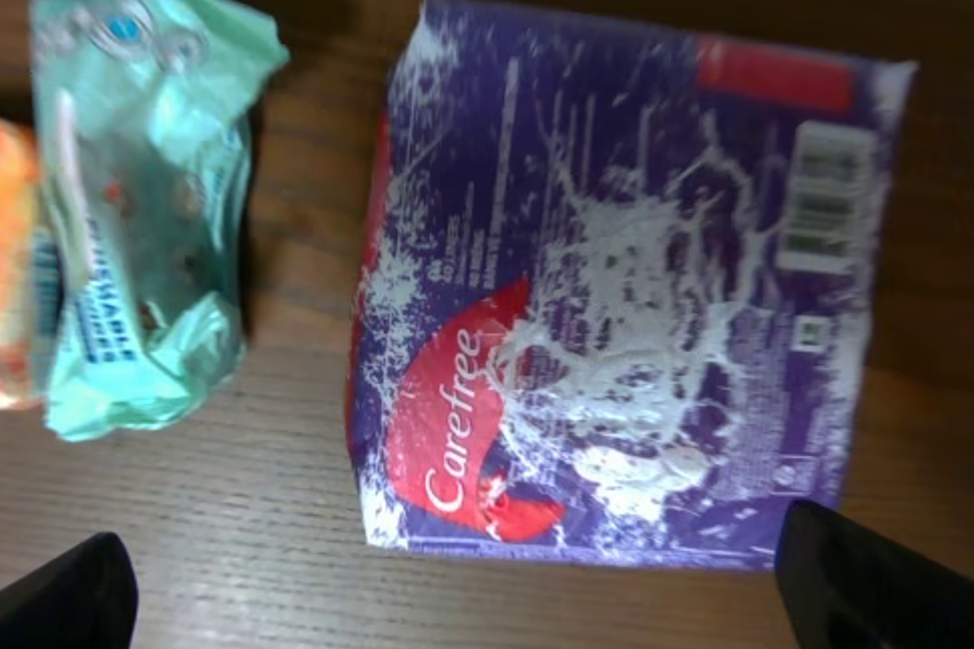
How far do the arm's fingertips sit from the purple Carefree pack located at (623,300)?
roughly 0.072 m
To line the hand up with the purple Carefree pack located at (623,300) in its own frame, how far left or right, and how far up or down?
0.039 m right and 0.021 m up
